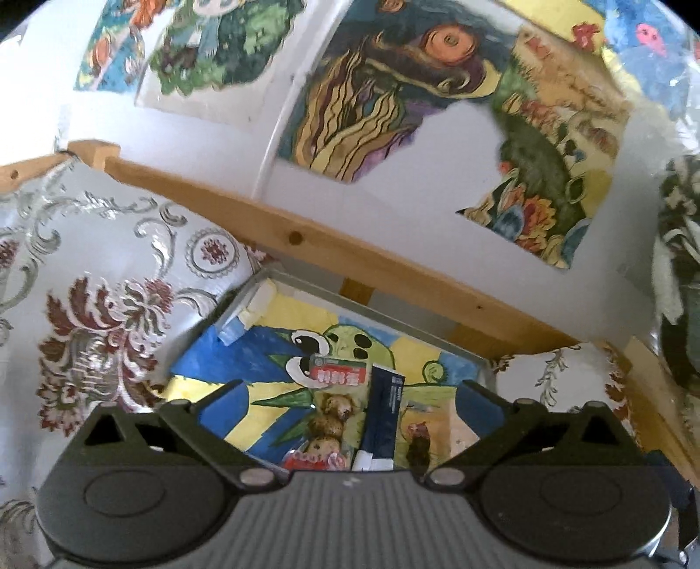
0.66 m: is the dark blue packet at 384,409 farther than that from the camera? nope
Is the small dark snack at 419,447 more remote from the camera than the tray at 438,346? nope
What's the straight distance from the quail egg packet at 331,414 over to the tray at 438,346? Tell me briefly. roughly 0.215 m
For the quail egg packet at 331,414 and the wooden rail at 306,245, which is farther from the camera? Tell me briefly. That's the wooden rail.
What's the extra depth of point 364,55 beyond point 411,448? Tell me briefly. by 0.059 m
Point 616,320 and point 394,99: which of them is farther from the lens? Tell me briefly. Point 616,320 is further away.
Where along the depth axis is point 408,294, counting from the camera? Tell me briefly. About 0.470 m from the camera.
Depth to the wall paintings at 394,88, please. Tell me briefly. Depth: 0.404 m.
